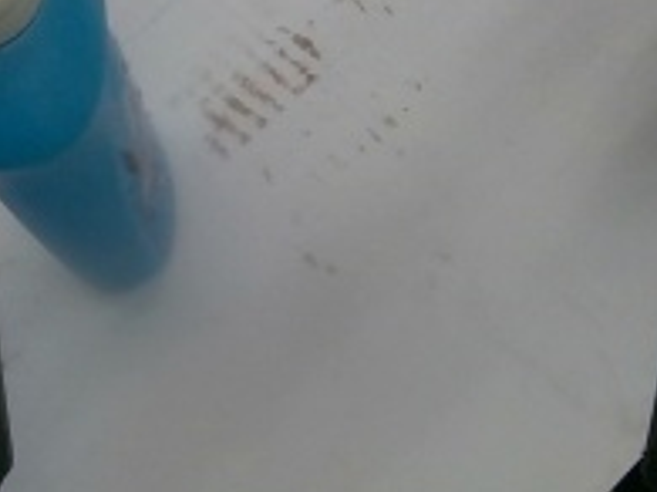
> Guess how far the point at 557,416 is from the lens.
33.0 centimetres
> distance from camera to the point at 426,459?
32.0 centimetres
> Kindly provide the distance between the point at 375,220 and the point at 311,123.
5.5 centimetres
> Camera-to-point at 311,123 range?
34.8 centimetres
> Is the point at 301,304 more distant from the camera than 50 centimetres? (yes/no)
no
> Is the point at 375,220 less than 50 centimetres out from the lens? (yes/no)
yes
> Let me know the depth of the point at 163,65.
34.6 centimetres
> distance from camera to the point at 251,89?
34.8 centimetres
